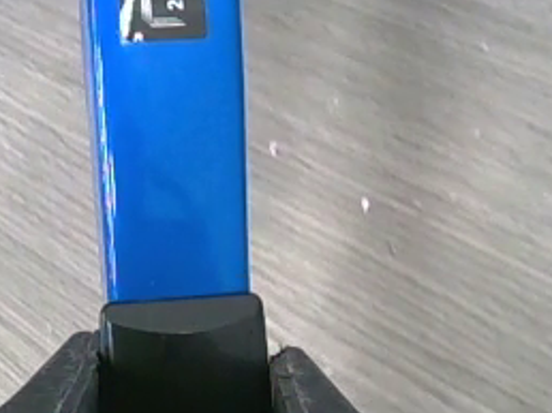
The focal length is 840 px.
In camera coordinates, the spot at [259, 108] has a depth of 0.263 m.
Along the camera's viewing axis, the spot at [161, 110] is 0.126 m out.
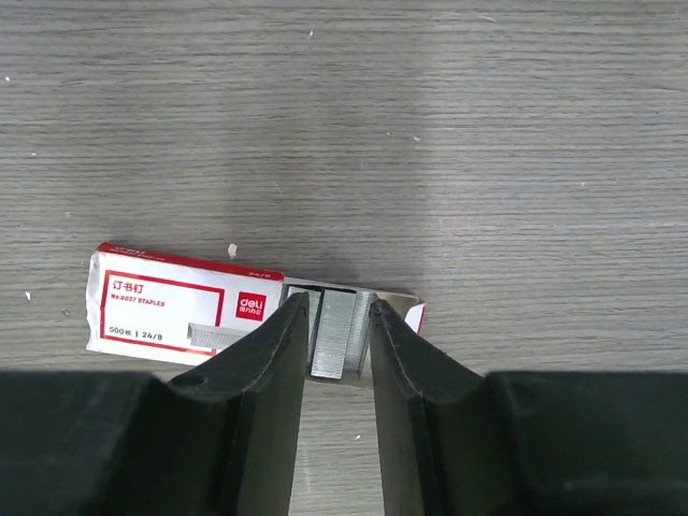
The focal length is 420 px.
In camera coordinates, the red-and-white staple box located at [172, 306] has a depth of 0.152 m.
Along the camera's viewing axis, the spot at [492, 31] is 0.153 m out.
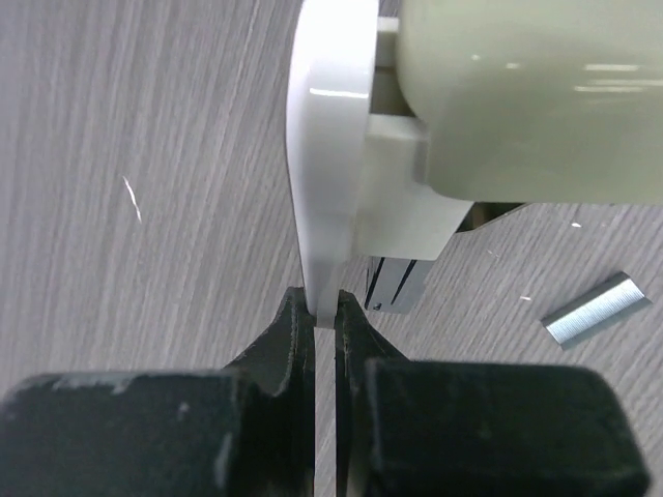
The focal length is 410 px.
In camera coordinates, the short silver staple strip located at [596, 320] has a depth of 0.158 m.
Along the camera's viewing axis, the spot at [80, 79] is 0.217 m out.
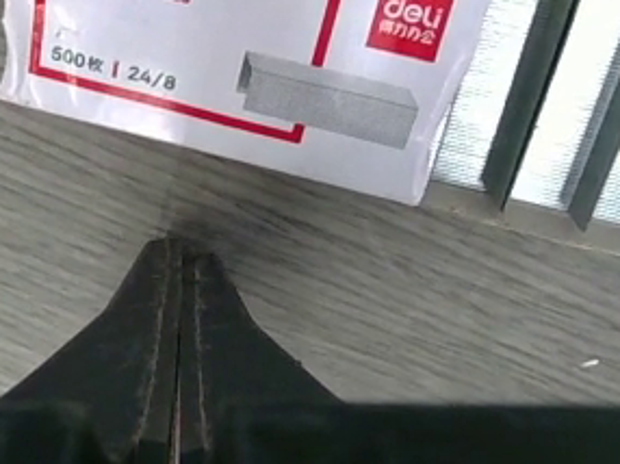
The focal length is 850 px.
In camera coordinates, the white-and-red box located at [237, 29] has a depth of 0.119 m.
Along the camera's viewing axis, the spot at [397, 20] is 0.119 m out.
